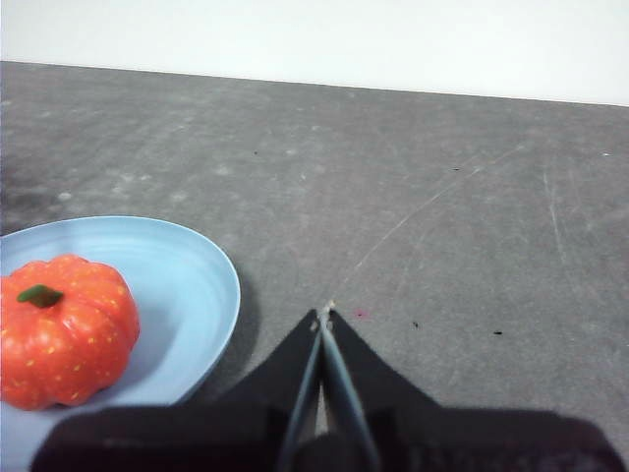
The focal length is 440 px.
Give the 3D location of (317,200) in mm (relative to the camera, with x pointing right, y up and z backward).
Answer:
(-4, 33, -419)

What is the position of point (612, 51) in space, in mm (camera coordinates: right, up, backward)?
(427, 270, -652)

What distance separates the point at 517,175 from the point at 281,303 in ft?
1.03

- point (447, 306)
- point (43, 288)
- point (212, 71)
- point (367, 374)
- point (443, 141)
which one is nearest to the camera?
point (367, 374)

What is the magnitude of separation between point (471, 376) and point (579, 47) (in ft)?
2.00

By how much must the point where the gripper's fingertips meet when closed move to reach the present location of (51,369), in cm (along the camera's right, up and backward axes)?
(-12.0, -3.4, -6.4)

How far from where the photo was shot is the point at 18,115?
56.0 cm

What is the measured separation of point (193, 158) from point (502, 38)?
1.621 ft

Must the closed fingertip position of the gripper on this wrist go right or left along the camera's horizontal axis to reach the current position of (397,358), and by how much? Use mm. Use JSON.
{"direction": "right", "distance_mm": 46}

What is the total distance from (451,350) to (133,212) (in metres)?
0.28

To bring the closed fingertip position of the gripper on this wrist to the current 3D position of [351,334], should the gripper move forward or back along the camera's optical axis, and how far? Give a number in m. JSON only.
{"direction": "back", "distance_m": 0.023}

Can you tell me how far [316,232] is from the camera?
1.229 ft

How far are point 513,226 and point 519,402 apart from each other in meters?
0.19

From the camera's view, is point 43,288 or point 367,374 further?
point 43,288

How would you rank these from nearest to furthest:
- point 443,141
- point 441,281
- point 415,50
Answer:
point 441,281 → point 443,141 → point 415,50

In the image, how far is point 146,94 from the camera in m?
0.65

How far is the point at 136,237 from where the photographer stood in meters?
0.33

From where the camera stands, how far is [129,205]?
39.7 cm

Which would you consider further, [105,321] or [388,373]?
[105,321]

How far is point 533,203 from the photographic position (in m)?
0.43

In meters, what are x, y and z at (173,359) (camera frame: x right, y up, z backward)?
(-0.086, -0.072, -0.257)

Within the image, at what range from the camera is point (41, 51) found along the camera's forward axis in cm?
76.2

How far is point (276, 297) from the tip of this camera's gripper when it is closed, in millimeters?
178

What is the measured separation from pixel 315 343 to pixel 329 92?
2.100 feet

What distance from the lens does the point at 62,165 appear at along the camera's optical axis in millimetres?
455

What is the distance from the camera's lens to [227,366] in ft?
0.85

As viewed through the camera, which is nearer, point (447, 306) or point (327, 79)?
point (447, 306)
